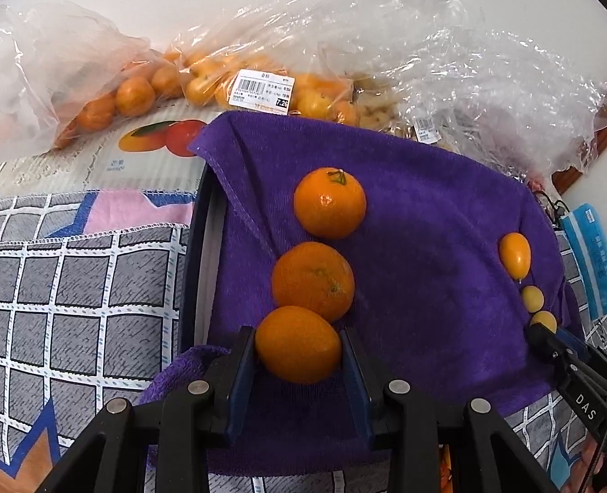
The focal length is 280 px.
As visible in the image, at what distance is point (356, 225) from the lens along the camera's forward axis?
0.530ft

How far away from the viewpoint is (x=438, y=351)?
15.1 centimetres

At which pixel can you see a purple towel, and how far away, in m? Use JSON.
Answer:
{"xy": [416, 230], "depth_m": 0.195}

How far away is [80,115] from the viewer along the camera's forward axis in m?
0.164

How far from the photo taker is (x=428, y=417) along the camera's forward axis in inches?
2.32

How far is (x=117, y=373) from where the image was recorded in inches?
4.15

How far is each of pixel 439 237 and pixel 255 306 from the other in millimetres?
148

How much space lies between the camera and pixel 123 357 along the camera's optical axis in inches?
4.35

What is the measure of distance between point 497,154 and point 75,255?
394mm

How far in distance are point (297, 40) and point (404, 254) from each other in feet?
0.674

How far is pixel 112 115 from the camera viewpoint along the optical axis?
0.623 ft

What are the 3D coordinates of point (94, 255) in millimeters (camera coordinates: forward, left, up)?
(136, 128, -3)

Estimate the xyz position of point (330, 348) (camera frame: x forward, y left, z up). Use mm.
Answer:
(102, -11, -39)

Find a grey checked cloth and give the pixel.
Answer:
(54, 303)

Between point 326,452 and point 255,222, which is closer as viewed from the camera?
point 326,452

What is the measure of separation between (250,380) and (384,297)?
9.9 cm

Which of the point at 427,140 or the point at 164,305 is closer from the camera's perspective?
the point at 164,305

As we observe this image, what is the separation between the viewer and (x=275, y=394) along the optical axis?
0.120 m

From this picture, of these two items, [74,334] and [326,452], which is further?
[74,334]
